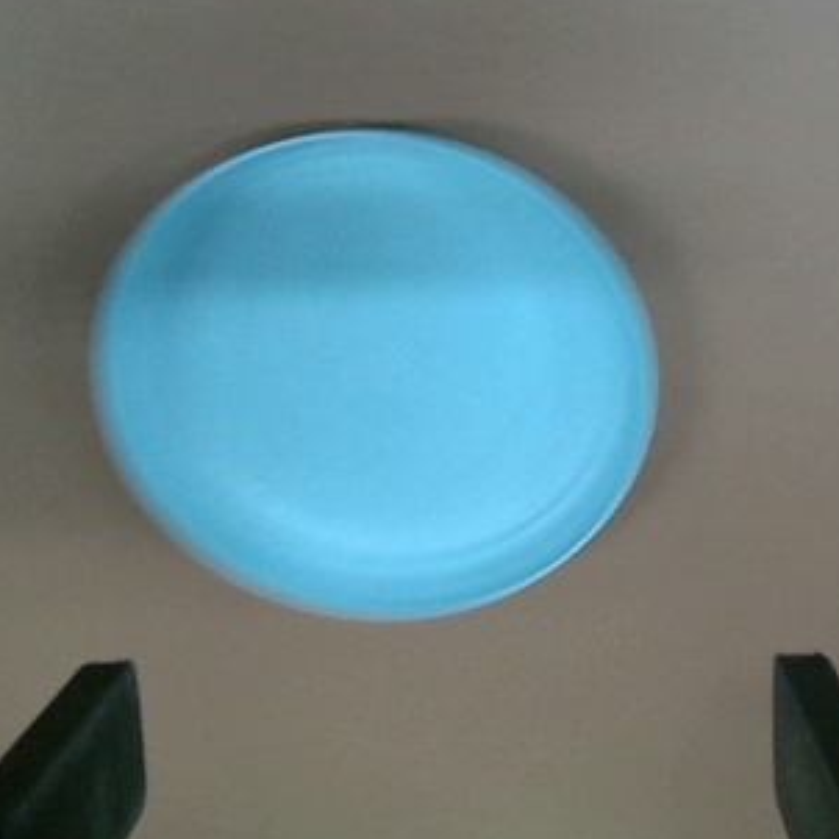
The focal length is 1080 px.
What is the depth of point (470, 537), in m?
0.432
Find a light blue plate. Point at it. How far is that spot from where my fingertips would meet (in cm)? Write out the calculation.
Where the fingertips would meet: at (461, 670), depth ≈ 16.4 cm
Light blue plate: at (373, 356), depth ≈ 40.8 cm
Forward = object depth - fingertip depth = 40.8 - 16.4 = 24.4 cm
Right of the fingertips ≈ -4.9 cm
Down from the fingertips ≈ -3.0 cm
Total distance = √(forward² + right² + down²) = √(24.4² + (-4.9)² + (-3.0)²) = 25.1 cm
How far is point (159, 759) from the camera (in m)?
0.495
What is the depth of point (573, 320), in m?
0.398
